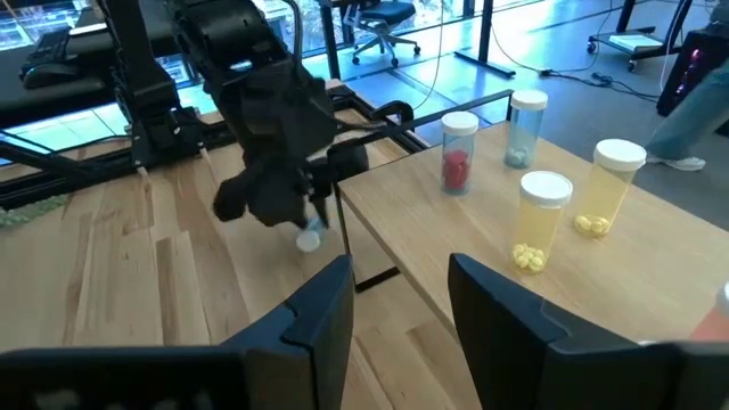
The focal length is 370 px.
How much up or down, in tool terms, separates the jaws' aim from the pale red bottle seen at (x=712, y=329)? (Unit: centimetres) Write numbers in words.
down: four centimetres
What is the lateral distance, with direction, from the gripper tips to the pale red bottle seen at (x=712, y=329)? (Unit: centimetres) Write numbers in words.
right: thirteen centimetres
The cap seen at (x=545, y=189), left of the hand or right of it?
right
